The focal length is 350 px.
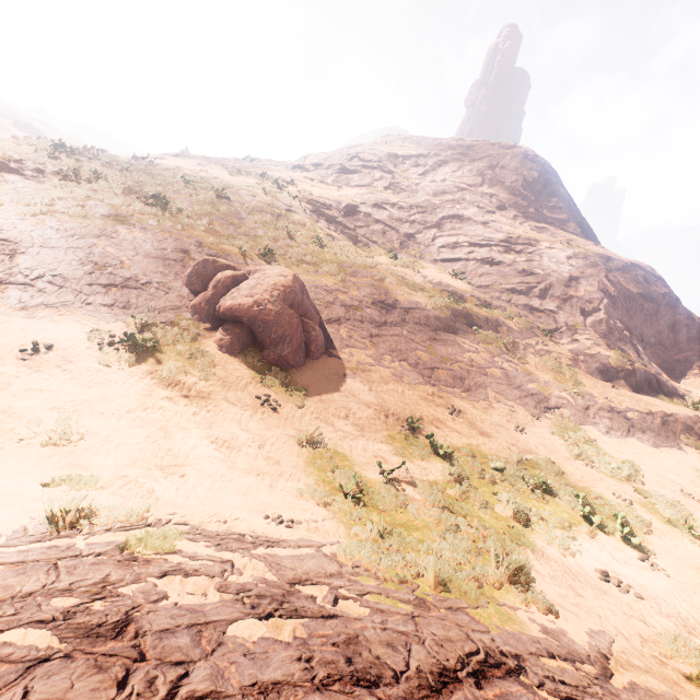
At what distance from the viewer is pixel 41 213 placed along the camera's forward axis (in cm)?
1302

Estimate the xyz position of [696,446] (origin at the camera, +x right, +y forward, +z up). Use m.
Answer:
(15.76, 15.93, -4.41)

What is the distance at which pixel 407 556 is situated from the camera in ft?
17.4

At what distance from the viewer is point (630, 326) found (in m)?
23.9

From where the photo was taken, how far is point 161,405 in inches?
341

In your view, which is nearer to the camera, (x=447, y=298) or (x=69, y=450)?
(x=69, y=450)

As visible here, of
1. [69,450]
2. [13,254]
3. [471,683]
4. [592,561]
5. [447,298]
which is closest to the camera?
[471,683]

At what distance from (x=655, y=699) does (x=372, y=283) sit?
15.5 metres

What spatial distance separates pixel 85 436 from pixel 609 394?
20516mm

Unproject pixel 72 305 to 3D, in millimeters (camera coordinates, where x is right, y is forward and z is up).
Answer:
(-8714, 11000, 1392)

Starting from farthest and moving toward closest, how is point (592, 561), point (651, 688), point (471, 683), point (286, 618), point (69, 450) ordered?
point (592, 561)
point (69, 450)
point (651, 688)
point (286, 618)
point (471, 683)

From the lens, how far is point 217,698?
1923 mm

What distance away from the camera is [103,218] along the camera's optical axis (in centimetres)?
1404

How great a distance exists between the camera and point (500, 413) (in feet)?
45.8

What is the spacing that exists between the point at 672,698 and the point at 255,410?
867 cm

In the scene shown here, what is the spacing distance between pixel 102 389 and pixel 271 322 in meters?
4.92

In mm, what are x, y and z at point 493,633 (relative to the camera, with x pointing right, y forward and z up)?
(1556, 3787, -3071)

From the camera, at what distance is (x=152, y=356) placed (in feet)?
33.8

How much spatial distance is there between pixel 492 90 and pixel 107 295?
317 feet

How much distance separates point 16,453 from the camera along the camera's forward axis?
240 inches

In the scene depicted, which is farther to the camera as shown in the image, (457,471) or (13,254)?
(13,254)

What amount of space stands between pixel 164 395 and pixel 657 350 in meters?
32.7

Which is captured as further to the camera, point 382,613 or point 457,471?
point 457,471
